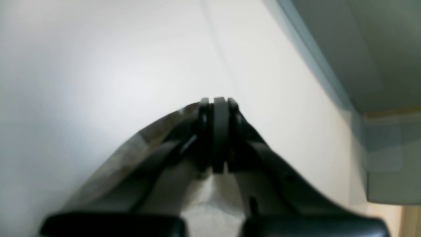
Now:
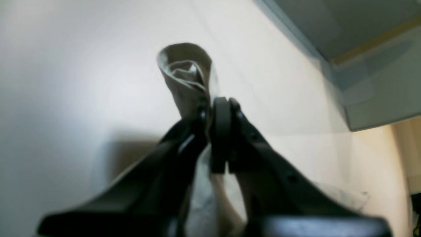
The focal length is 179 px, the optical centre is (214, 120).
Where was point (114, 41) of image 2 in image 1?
[90, 110]
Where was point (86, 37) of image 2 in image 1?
[49, 105]
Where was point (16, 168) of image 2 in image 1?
out of view
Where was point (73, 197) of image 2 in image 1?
out of view
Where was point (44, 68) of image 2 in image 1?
out of view
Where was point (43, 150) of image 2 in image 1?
out of view
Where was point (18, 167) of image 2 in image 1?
out of view
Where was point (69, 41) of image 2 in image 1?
[22, 113]
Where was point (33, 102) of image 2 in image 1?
out of view
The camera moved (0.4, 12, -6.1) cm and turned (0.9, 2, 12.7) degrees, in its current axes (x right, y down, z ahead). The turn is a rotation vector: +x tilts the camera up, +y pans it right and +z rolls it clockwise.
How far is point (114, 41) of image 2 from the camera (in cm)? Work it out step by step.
In image 1: (90, 110)
Lens distortion: small
Corrected for the turn = (90, 110) rotated by (-0.9, -2, -12.7) degrees = (82, 141)
Shift in y = 141 - 41 = 100 px
Pixels from centre = 141 - 120 = 21 px
Depth = (focal length * move down - pixels from centre * move ahead) / shift = (179 * 12 - 21 * (-6.1)) / 100 = (2148 - (-128.1)) / 100 = 2276.1 / 100 = 22.8 cm
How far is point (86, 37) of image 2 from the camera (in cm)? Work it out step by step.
In image 1: (49, 105)
Lens distortion: small
Corrected for the turn = (49, 105) rotated by (-0.9, -2, -12.7) degrees = (38, 146)
Shift in y = 146 - 37 = 109 px
Pixels from centre = 146 - 120 = 26 px
Depth = (focal length * move down - pixels from centre * move ahead) / shift = (179 * 12 - 26 * (-6.1)) / 109 = (2148 - (-158.6)) / 109 = 2306.6 / 109 = 21.2 cm
